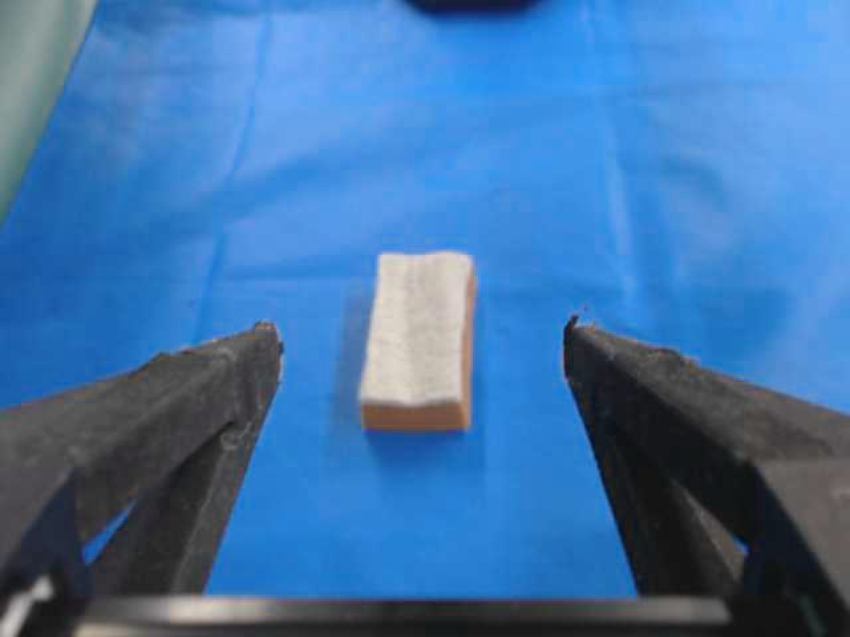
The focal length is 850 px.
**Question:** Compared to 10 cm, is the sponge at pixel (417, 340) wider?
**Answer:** no

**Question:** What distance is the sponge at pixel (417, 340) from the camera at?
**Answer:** 455 mm

